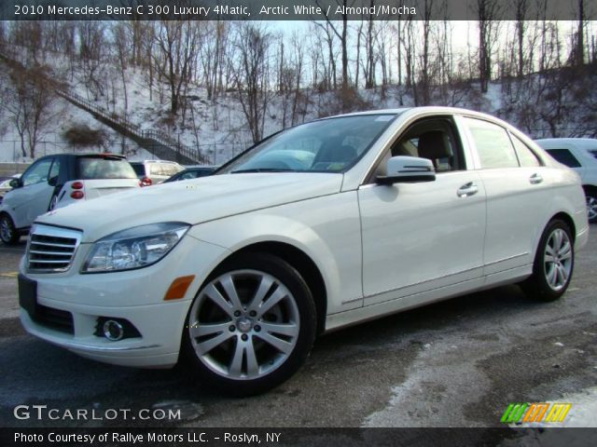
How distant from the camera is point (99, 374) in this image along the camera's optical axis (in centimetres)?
313

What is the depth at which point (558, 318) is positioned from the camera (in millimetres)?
4066

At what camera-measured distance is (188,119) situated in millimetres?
46219

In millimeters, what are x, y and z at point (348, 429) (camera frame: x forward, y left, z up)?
(2406, -238, -987)

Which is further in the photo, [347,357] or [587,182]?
[587,182]

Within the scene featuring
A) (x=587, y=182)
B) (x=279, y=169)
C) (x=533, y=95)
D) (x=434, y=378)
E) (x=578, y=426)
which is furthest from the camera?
(x=533, y=95)

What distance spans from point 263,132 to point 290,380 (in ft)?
138

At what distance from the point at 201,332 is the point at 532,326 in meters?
2.65

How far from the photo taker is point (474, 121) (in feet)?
13.5

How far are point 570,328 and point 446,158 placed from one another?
1.60m

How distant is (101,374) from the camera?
313 cm

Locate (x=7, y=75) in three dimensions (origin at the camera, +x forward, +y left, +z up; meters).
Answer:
(42.56, 24.56, 12.50)

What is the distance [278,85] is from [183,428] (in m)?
45.5

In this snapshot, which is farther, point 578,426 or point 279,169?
point 279,169

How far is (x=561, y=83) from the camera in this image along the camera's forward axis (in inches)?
1485

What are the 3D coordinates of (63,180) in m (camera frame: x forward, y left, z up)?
(8.53, 3.97, 0.73)

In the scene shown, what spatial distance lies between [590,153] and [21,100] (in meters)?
42.8

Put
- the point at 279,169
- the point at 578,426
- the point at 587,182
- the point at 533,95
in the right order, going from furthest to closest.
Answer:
the point at 533,95 → the point at 587,182 → the point at 279,169 → the point at 578,426

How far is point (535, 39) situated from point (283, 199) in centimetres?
4746

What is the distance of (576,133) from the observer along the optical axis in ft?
105

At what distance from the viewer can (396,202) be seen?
10.6ft

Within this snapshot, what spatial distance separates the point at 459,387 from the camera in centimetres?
284

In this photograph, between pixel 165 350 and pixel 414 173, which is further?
pixel 414 173
